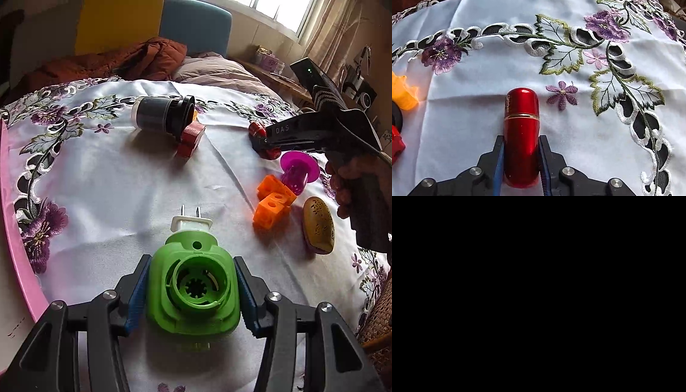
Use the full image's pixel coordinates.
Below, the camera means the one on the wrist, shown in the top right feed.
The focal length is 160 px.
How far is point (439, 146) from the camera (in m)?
0.122
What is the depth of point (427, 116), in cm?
13.5
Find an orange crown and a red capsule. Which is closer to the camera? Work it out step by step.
Orange crown: pixel (397, 89), depth ≈ 12.4 cm
Red capsule: pixel (521, 133), depth ≈ 10.4 cm
Depths: 10.4 < 12.4
Closer: red capsule
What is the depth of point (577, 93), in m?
0.135
